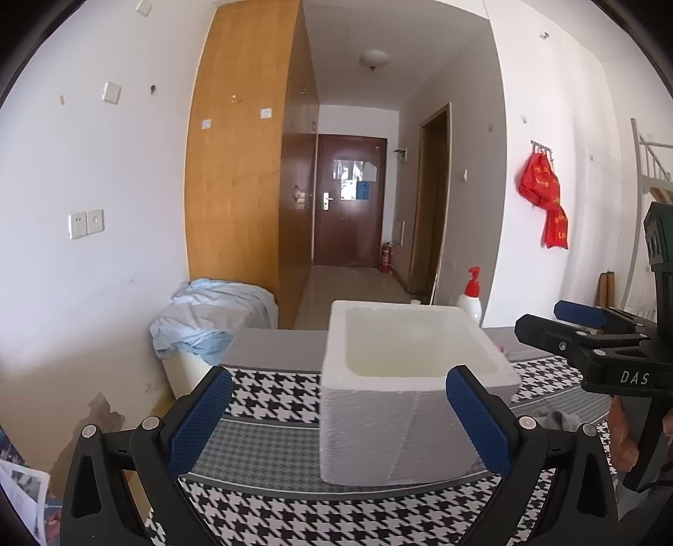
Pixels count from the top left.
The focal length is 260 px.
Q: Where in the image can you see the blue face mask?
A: This image doesn't seem to have a blue face mask in it.
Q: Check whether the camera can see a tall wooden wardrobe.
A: yes
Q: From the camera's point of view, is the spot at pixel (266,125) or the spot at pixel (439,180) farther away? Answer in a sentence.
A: I think the spot at pixel (439,180).
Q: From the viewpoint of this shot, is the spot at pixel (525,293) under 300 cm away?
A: yes
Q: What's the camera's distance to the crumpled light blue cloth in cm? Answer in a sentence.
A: It's 108.8 cm away.
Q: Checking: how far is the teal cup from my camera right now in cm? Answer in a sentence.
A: I'd need a view that shows the teal cup, and this one doesn't.
